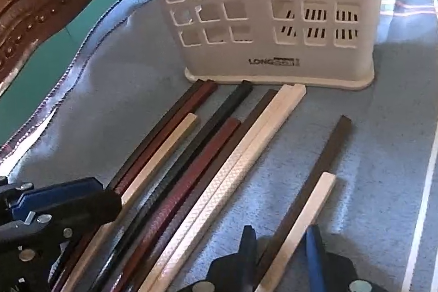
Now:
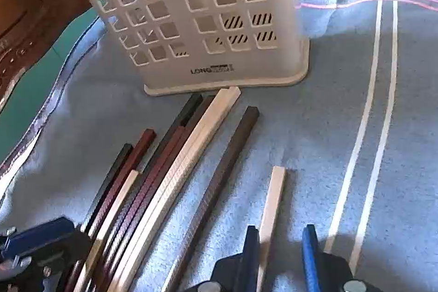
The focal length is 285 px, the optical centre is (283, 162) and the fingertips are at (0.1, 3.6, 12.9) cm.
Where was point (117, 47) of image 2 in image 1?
[153, 26]
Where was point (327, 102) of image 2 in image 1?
[398, 113]
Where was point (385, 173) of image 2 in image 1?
out of view
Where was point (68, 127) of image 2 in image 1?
[89, 108]
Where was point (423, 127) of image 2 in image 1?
out of view
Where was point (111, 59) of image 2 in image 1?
[143, 39]
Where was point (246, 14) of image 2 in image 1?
[333, 6]
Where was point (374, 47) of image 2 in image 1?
out of view
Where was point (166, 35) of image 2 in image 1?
[230, 15]
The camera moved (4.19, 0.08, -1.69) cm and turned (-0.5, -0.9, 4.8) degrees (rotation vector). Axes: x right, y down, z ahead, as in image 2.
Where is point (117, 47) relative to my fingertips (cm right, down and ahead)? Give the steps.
Same point in image 1: (153, 26)
Lens distortion: too large to triangulate
Estimated depth ≈ 24.3 cm
Right of the camera ≈ -17.3 cm
Down from the camera ≈ -12.0 cm
From the fingertips = (right, down, depth) - fingertips = (-17.3, -12.0, 24.3) - (0.1, 3.6, 12.9) = (-17.4, -15.6, 11.4) cm
Between the fingers? no
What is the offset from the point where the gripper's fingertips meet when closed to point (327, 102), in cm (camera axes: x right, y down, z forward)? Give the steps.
Same point in image 1: (398, 113)
Lens distortion: too large to triangulate
Estimated depth ≈ 17.5 cm
Right of the camera ≈ 2.8 cm
Down from the camera ≈ -3.8 cm
From the fingertips = (right, down, depth) - fingertips = (2.8, -3.8, 17.5) - (0.1, 3.6, 12.9) = (2.7, -7.4, 4.6) cm
Between the fingers? no
